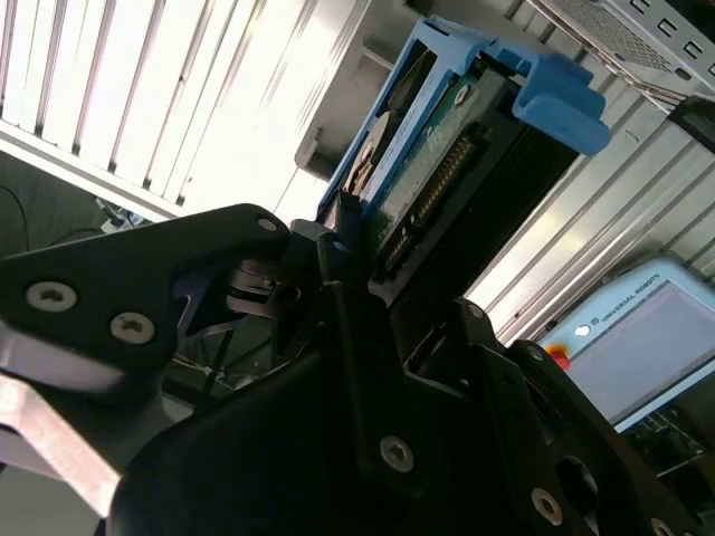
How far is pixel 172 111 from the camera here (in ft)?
1.50

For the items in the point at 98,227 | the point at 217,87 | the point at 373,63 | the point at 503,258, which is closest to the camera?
the point at 373,63

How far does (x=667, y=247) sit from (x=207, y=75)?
0.55 m

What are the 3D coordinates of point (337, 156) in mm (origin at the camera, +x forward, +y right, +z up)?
(465, -18, 114)

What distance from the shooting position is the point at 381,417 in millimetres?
69

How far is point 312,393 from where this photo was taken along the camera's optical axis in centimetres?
7.7

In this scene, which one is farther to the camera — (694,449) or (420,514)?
(694,449)

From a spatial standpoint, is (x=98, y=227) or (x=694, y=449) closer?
(x=98, y=227)

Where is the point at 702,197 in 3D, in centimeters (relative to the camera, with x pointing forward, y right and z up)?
(48.6, 38.5, 7.6)

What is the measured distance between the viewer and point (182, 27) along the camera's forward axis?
414mm

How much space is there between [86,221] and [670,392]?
1633mm

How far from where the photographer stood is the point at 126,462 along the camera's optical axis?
60 millimetres

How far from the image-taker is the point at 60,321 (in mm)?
64

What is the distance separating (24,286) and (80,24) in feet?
1.54

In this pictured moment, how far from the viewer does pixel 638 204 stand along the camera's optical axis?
0.49m

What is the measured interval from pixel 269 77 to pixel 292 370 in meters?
0.42

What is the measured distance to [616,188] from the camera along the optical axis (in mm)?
484

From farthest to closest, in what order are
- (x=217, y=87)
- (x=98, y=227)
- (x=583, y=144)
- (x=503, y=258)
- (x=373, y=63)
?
(x=98, y=227) > (x=503, y=258) > (x=217, y=87) > (x=373, y=63) > (x=583, y=144)

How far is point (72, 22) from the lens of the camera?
1.361ft

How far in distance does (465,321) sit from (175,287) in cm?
7.2

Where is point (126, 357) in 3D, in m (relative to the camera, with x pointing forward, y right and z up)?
(0.064, -0.033, -0.013)

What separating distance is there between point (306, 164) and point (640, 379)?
524 mm

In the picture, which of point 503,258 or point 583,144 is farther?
point 503,258
